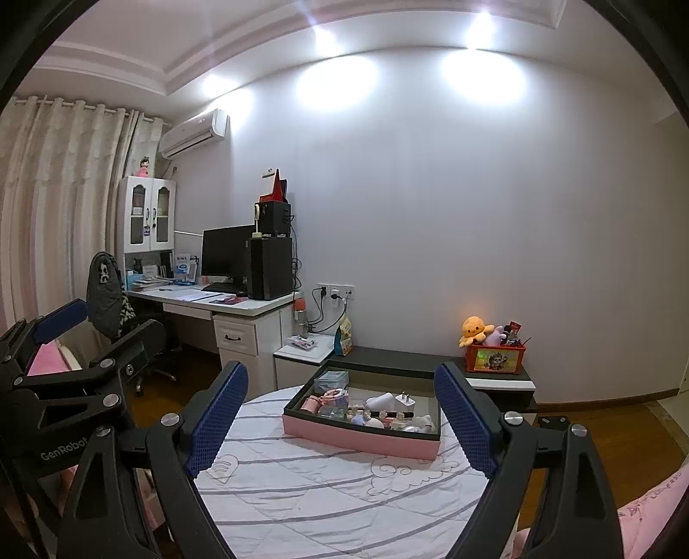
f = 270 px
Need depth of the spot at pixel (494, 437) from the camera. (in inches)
2.8 in

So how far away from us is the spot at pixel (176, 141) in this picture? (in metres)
1.833 m

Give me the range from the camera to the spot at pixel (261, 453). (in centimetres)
37.6 cm

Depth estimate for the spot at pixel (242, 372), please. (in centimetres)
11.0 cm

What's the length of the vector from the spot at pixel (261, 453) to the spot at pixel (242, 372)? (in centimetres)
36.4 cm

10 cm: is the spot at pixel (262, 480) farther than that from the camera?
yes

